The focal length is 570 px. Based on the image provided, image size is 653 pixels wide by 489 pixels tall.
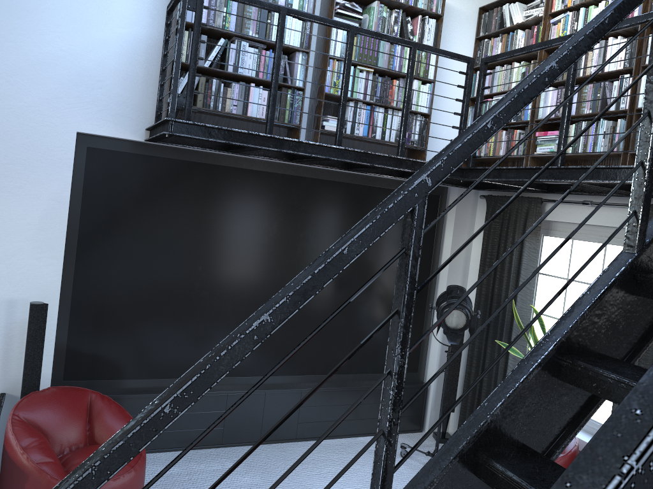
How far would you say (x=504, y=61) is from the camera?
5.02 metres

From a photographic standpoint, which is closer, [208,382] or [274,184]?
[208,382]

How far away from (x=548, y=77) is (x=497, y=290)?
4258mm

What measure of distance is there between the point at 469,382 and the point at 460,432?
14.8ft

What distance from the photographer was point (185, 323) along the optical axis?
458cm

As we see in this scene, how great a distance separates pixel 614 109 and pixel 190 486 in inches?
158

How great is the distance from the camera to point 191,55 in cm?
341

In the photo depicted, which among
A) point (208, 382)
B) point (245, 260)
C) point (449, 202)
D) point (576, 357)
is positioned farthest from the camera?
point (449, 202)

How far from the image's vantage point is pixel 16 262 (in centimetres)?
393

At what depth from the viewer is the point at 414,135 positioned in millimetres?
4904

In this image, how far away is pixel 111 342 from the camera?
4349 mm

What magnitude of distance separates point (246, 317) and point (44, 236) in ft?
5.54

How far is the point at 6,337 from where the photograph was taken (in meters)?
3.95

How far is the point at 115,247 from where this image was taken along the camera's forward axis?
4.31 meters

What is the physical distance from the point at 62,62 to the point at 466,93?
293 centimetres

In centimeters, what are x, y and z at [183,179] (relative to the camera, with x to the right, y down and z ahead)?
(-113, -34, 448)

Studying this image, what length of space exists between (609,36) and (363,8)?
6.44 ft

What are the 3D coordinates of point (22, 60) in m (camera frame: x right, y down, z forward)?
(-2.08, -1.10, 3.85)

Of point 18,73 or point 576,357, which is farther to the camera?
point 18,73

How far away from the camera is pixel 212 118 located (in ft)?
14.4

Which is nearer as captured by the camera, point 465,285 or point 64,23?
point 64,23

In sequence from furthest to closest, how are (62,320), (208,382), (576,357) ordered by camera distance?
1. (62,320)
2. (576,357)
3. (208,382)

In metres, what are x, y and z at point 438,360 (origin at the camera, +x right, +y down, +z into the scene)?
(1.09, 1.36, 5.52)
